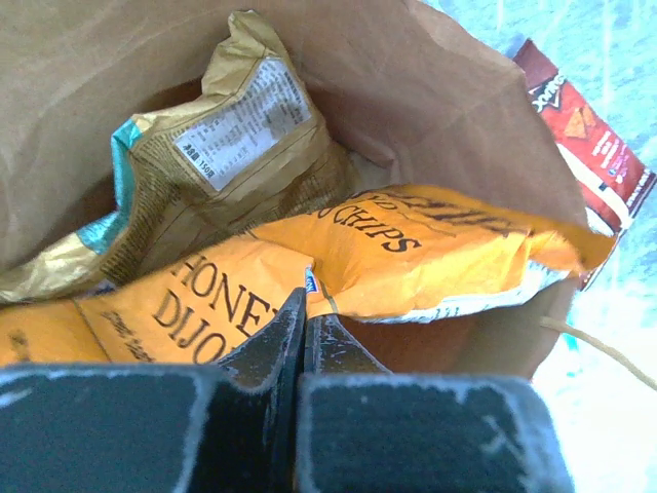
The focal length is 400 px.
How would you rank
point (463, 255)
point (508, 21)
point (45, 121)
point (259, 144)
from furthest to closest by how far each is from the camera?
point (508, 21) → point (259, 144) → point (45, 121) → point (463, 255)

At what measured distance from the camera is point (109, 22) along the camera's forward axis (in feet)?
0.647

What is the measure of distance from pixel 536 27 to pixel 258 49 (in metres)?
0.387

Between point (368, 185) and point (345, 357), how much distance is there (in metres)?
0.336

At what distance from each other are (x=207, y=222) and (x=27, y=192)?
127 mm

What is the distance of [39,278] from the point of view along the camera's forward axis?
0.675ft

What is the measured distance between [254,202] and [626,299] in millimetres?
472

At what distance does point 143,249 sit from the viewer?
26.9cm

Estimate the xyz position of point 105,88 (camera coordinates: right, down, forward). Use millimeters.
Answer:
(-125, -90, 223)

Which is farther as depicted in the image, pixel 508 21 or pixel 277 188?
pixel 508 21

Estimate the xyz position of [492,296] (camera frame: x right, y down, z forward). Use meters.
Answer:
(0.062, 0.018, 0.152)

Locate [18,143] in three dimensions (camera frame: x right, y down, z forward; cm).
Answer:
(-15.2, -5.2, 19.6)

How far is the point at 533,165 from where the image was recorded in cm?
21.2

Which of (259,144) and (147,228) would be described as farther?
(259,144)

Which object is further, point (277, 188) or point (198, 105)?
point (277, 188)

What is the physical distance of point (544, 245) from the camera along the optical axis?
0.160m

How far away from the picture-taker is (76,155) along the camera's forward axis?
9.04 inches

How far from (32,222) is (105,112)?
0.074 metres

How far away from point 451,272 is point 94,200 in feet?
0.743

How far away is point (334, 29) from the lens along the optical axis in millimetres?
242

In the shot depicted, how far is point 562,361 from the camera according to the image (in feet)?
1.546

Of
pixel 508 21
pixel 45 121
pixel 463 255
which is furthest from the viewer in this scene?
pixel 508 21

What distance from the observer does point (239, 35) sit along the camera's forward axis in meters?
0.241
